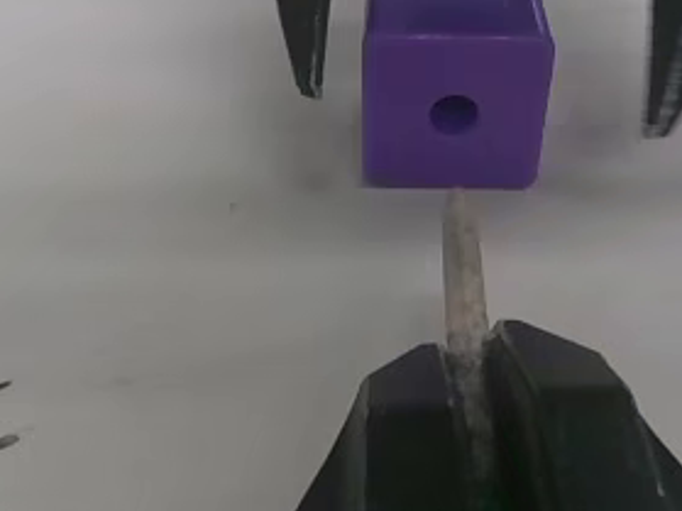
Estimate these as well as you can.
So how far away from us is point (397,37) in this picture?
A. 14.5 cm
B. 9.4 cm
A. 14.5 cm
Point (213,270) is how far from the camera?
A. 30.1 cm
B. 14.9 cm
B. 14.9 cm
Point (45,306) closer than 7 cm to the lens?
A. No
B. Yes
A. No
